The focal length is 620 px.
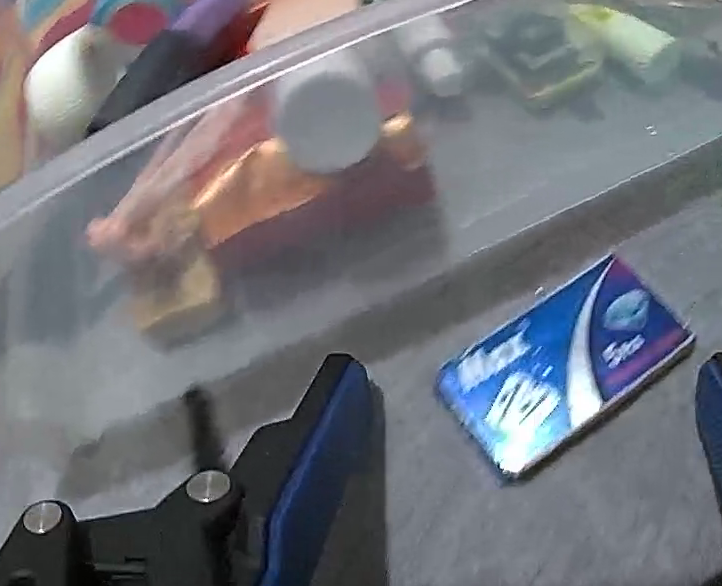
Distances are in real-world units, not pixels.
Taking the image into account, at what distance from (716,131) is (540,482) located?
0.10 meters

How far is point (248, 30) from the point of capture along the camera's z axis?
210mm

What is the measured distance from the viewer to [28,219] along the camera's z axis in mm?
88

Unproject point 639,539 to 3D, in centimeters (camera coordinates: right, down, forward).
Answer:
(5.0, 4.9, 10.3)

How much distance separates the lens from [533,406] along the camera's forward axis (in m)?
0.12

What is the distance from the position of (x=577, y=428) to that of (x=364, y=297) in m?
0.06

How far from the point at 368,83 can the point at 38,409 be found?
0.352 feet

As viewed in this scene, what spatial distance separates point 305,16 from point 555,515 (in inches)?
5.84

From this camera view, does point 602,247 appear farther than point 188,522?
Yes

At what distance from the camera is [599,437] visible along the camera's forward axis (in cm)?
11.5

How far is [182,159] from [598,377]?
8.6 cm

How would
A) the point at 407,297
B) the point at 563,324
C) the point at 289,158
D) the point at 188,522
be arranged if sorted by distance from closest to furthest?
the point at 188,522
the point at 289,158
the point at 563,324
the point at 407,297

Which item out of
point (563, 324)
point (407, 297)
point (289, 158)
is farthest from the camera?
point (407, 297)

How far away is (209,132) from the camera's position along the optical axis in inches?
3.49

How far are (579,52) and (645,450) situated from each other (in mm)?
79

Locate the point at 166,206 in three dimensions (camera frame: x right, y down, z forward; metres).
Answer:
(-0.033, -0.013, 0.099)

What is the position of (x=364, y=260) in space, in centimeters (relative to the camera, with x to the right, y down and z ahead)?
(0.1, -0.7, 13.1)

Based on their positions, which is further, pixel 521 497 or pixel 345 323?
pixel 345 323

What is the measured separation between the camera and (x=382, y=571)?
0.380 feet

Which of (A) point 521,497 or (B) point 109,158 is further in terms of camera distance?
(A) point 521,497

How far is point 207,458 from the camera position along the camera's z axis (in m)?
0.14

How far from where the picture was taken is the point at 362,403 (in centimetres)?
12.4

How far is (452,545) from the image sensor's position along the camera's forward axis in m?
0.11
